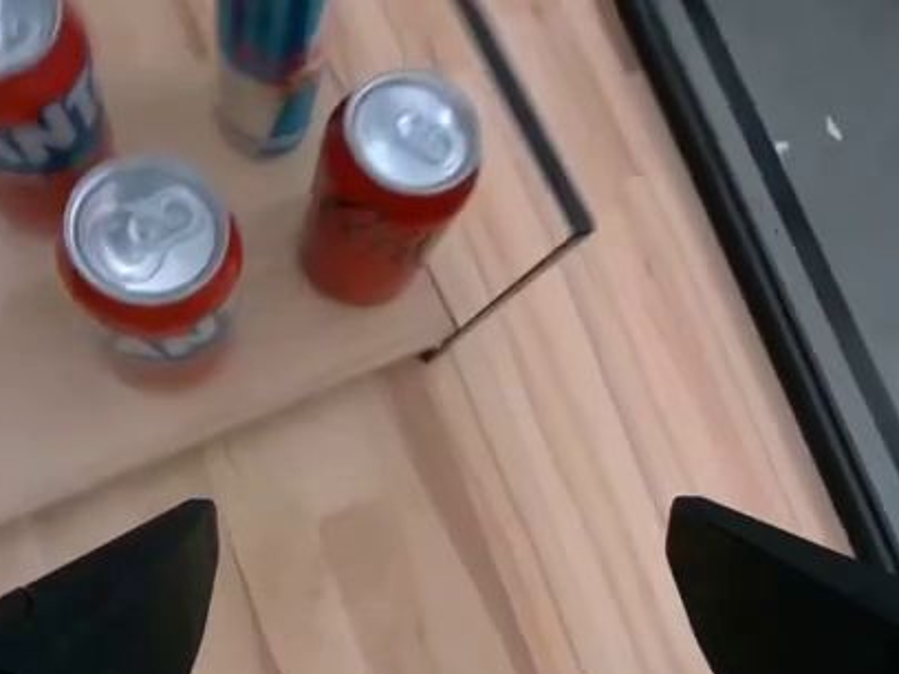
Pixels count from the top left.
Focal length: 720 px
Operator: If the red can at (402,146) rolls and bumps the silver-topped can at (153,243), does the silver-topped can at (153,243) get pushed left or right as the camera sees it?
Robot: left
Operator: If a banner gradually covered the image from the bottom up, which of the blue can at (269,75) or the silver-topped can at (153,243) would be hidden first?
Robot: the silver-topped can
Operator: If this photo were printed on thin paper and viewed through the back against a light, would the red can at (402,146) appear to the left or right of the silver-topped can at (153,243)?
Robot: left
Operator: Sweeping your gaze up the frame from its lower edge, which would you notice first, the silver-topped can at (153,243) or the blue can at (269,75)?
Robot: the silver-topped can
